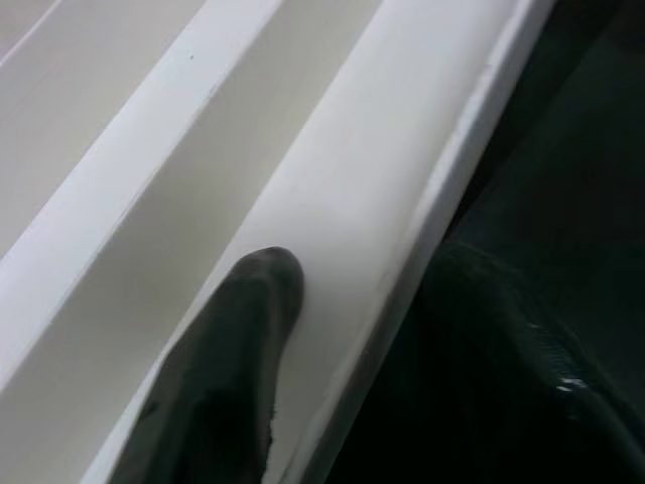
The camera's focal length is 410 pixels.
(1) How far back from the lens is point [552, 346]? (in millimeters) No need to be exact. Format: JSON
Solution: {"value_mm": 60}
(2) Between point [83, 135] and point [308, 124], which is nearer the lens? Format: JSON
Solution: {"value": "point [308, 124]"}
(3) In three-dimensional space, how far apart are point [307, 453] and point [552, 346]? (in millimeters) No need to be exact. Format: JSON
Solution: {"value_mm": 43}
(4) what is distance of point [103, 447] to the camera
(in millimeters) No need to be exact. Format: JSON
Solution: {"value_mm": 103}
